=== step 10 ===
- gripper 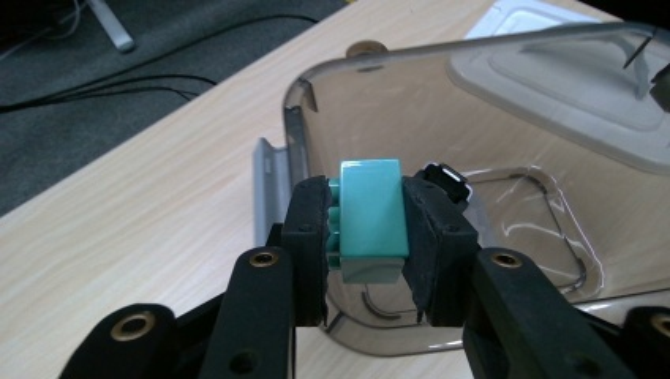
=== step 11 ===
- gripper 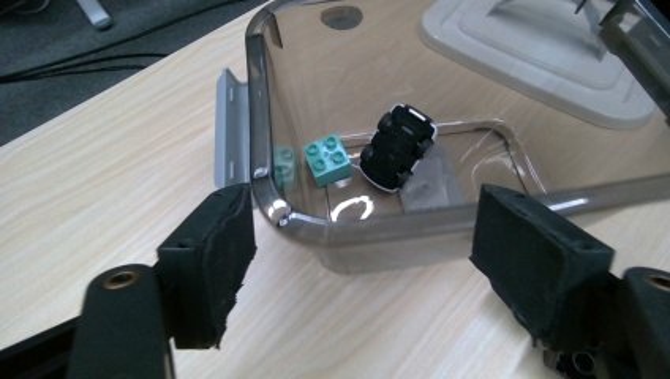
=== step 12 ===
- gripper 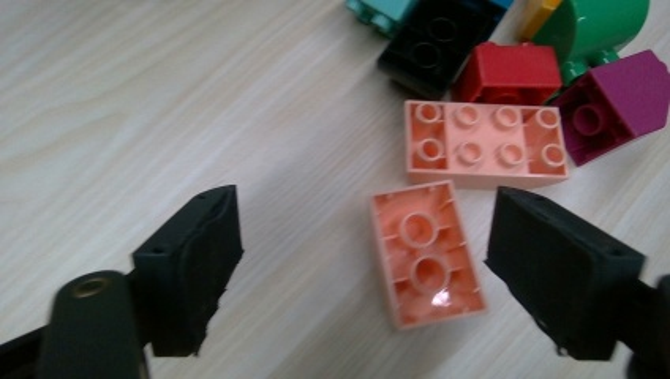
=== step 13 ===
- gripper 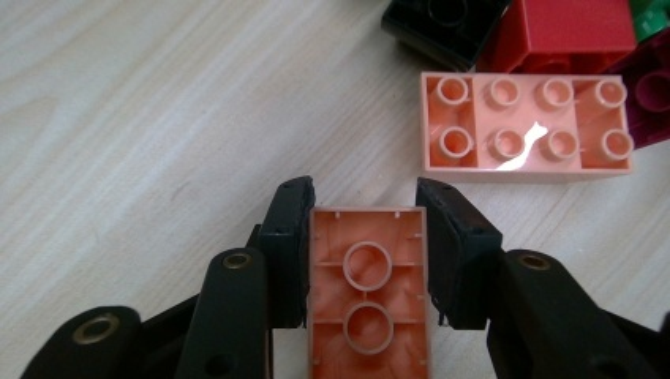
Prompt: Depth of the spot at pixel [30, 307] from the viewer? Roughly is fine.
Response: 12cm.

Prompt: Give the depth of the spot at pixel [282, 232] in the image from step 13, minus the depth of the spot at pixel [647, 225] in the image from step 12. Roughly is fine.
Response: -8cm.

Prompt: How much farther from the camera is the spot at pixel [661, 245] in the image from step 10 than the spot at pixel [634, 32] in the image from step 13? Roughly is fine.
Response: 17cm.

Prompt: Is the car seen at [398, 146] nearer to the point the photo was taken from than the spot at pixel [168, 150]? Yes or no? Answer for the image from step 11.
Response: Yes.

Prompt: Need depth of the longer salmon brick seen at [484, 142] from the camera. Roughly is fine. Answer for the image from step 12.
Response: 14cm.

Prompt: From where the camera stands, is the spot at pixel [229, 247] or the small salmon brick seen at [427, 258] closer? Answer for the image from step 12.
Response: The spot at pixel [229, 247].

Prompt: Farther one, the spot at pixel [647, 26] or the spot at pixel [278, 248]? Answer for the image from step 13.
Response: The spot at pixel [647, 26].

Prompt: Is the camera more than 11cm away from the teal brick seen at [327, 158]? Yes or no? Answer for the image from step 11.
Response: Yes.

